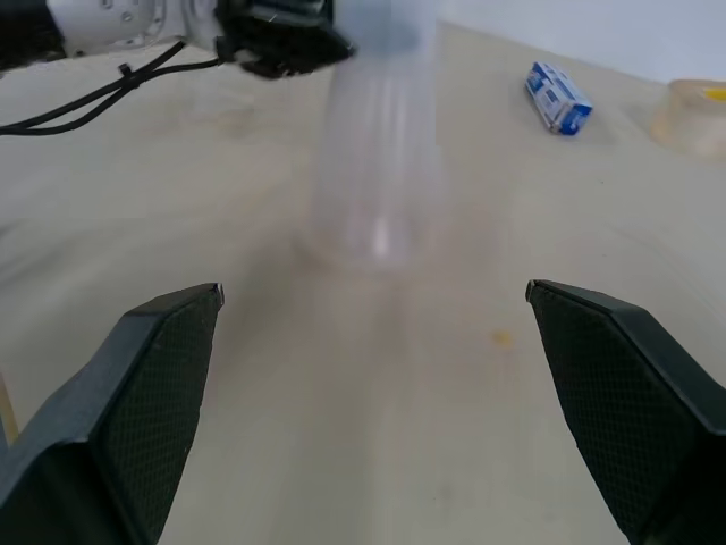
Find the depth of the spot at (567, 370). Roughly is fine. About 9 centimeters.
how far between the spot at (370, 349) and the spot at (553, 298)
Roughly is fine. 16 centimeters
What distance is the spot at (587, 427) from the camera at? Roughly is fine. Its depth is about 8 centimeters.
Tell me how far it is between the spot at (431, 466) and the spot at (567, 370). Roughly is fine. Somewhere around 13 centimeters.
